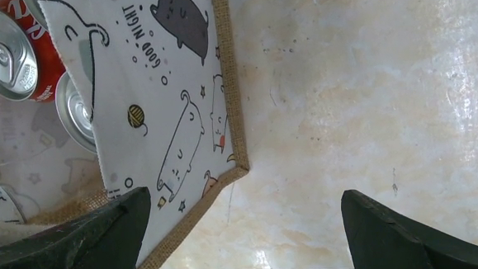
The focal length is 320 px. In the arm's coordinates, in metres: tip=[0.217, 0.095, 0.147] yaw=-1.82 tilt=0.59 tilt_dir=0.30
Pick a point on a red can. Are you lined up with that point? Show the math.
Red can: at (27, 69)
Spot straight below the gripper: (302, 115)
Offset right in the picture ≈ -0.144 m
Offset up in the picture ≈ 0.046 m
Picture right, in the arm's axes = (cos(yaw), sin(yaw)) = (cos(-1.82), sin(-1.82)) = (-0.247, -0.969)
Picture up, in the arm's axes = (-sin(yaw), cos(yaw)) = (0.969, -0.247)
Move = offset right × picture right + offset up × picture up = -0.144 × (-0.247, -0.969) + 0.046 × (0.969, -0.247) = (0.080, 0.128) m
Target = tip + move = (0.217, 0.095) + (0.080, 0.128) = (0.297, 0.223) m
Length of the move = √(0.080² + 0.128²) = 0.151 m
Lined up (within 0.02 m)? 0.151 ≥ 0.02, so no
